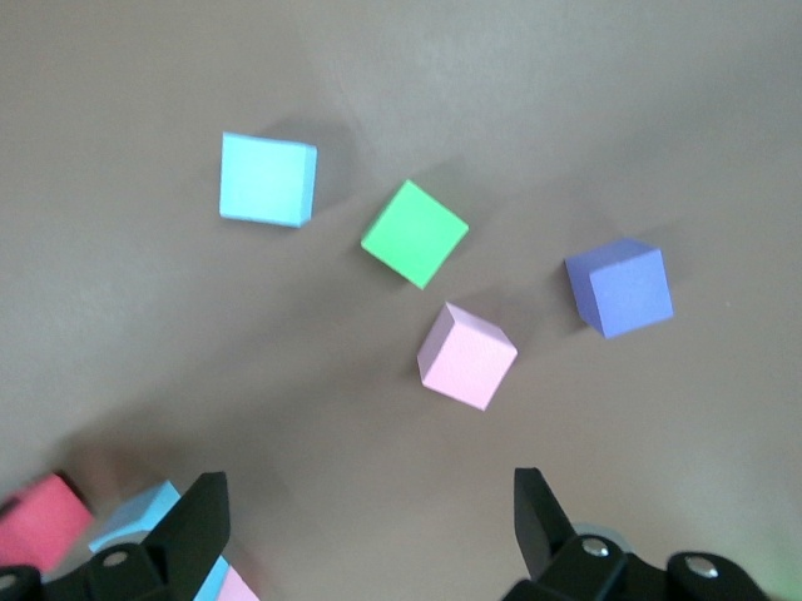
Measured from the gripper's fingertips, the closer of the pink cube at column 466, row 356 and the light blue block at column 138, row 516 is the pink cube.
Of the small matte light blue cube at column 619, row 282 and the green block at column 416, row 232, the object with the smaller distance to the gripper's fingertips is the green block.
